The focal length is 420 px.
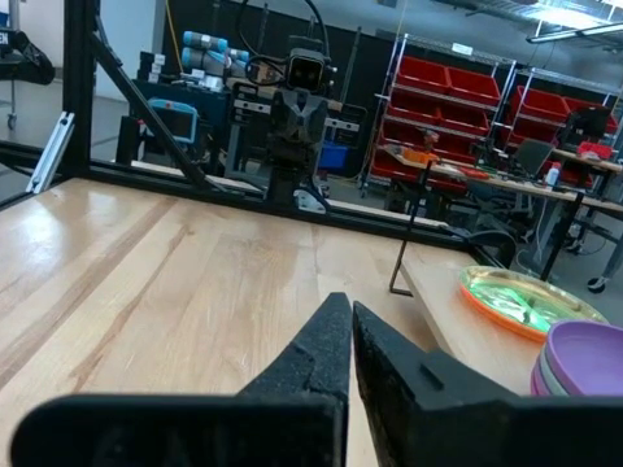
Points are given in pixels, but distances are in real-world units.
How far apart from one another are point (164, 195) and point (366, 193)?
10.134ft

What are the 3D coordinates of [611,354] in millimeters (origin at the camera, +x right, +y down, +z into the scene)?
(230, 93, 324)

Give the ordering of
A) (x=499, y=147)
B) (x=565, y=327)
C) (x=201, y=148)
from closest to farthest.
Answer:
1. (x=565, y=327)
2. (x=201, y=148)
3. (x=499, y=147)

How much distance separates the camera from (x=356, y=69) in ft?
13.849

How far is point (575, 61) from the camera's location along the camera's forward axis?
14.274 feet

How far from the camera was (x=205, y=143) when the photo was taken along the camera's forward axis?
2.810m

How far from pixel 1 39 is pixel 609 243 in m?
4.566

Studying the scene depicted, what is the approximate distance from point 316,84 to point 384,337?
0.543 m

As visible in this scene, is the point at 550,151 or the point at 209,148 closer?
the point at 209,148

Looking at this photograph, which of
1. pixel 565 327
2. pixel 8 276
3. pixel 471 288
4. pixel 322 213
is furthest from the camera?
pixel 322 213

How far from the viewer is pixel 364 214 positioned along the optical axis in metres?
0.812

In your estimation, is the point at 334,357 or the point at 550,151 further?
the point at 550,151

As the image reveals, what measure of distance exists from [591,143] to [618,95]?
1064 millimetres

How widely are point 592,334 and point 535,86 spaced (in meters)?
4.909

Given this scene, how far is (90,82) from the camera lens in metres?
0.669

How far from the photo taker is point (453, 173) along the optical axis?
3149 millimetres

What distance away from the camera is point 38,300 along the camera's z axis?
0.376 m

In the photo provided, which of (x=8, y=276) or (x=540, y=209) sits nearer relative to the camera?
(x=8, y=276)

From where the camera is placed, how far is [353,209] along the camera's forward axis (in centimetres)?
82.5

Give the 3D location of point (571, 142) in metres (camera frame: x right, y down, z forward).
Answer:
(2.478, -0.873, 4.044)

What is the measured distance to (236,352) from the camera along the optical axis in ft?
1.214

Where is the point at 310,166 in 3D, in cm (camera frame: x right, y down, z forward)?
(-0.2, -11.8, 74.5)

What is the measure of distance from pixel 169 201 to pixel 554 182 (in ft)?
11.233
